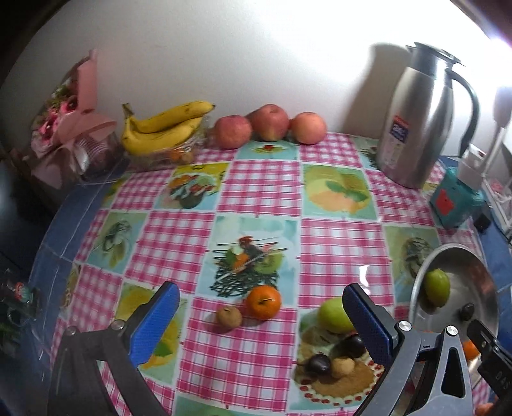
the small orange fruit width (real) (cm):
3.5
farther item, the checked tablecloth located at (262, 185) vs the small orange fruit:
checked tablecloth
